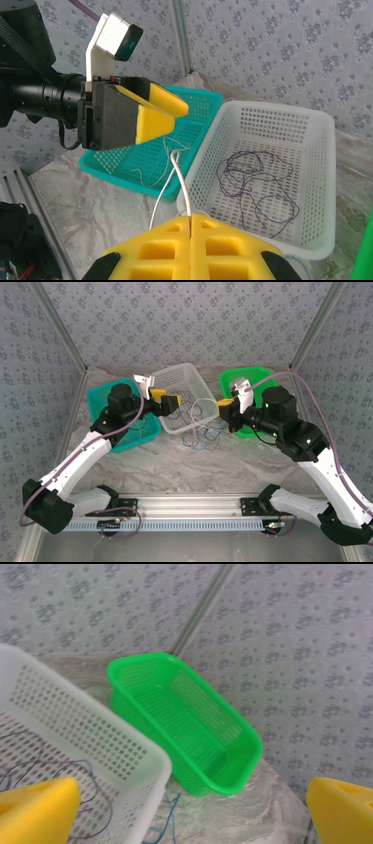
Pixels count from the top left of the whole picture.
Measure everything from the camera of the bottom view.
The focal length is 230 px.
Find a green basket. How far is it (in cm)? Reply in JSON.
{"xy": [192, 721], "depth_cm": 64.2}
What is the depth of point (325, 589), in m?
0.599
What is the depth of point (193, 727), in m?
0.629
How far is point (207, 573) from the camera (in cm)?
71.8
